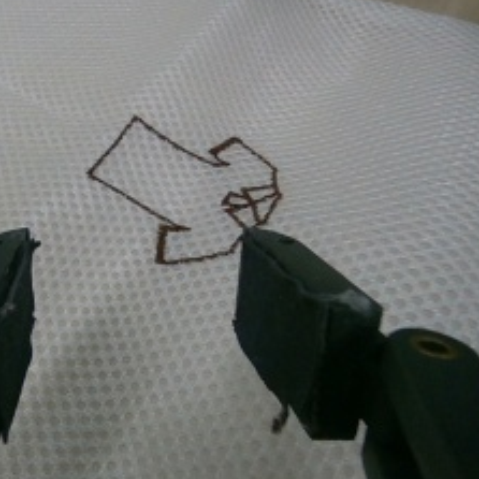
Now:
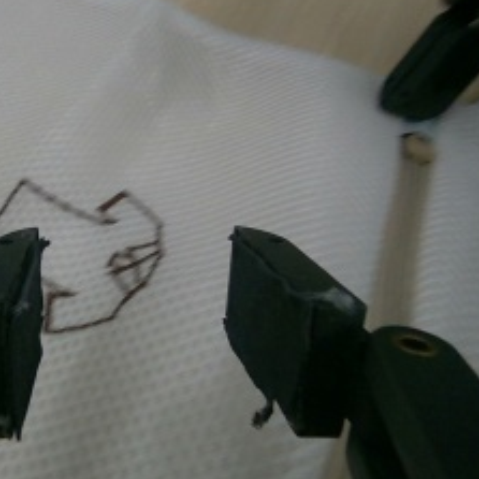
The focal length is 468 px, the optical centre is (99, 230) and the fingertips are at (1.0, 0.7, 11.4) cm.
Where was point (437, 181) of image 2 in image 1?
out of view
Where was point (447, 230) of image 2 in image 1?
out of view
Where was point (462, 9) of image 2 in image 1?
out of view
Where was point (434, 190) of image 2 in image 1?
out of view
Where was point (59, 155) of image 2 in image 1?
[171, 96]
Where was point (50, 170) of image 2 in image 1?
[163, 110]
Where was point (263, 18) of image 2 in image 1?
out of view
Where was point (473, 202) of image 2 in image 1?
out of view
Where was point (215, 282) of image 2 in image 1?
[343, 222]
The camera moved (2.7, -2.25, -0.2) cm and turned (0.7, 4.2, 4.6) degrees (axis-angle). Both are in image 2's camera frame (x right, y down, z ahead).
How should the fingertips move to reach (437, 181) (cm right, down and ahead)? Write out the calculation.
Match in image 1: out of view, so can't triangulate
Depth ≈ 17.9 cm
Right of the camera ≈ 13.1 cm
Down from the camera ≈ -1.9 cm
Offset = (right, down, depth) − fingertips = (13.1, -1.9, 17.9) − (1.0, 0.7, 11.4) = (12.1, -2.6, 6.5) cm
Between the fingers? no
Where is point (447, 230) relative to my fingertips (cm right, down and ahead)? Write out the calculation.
Match in image 1: out of view, so can't triangulate
Depth ≈ 16.4 cm
Right of the camera ≈ 12.4 cm
Down from the camera ≈ 0.0 cm
Offset = (right, down, depth) − fingertips = (12.4, 0.0, 16.4) − (1.0, 0.7, 11.4) = (11.4, -0.7, 5.0) cm
Between the fingers? no
